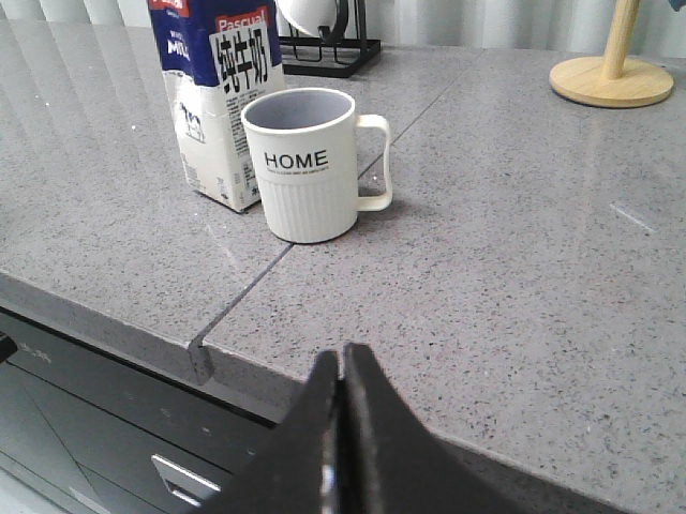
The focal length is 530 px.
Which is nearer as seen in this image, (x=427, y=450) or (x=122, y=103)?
(x=427, y=450)

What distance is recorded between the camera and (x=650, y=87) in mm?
562

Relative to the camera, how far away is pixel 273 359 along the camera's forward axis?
31.7cm

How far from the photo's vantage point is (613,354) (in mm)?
297

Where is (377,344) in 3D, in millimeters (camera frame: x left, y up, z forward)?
(-23, -60, 319)

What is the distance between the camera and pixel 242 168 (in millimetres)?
433

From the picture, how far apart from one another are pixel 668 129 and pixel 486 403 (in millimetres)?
382

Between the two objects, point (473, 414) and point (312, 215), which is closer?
point (473, 414)

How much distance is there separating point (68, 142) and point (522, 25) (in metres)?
0.606

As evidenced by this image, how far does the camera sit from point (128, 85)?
76.9 centimetres

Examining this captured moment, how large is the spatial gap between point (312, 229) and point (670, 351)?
0.240m

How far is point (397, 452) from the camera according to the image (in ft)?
0.242

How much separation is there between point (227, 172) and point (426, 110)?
0.271 metres

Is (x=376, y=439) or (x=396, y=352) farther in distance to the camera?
(x=396, y=352)

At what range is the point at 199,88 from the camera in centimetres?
38.8

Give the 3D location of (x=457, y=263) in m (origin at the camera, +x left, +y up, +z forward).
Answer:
(-0.083, -0.014, 0.374)

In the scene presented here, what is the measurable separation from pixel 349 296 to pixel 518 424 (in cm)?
13.4

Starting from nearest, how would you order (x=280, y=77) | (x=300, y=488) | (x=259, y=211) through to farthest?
(x=300, y=488) → (x=280, y=77) → (x=259, y=211)

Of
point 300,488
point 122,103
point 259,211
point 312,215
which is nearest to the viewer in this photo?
point 300,488

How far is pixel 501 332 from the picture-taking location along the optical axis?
318mm

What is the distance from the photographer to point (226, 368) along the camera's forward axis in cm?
33.5

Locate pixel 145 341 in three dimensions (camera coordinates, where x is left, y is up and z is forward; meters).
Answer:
(0.130, -0.064, 0.353)

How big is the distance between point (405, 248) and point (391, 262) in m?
0.019
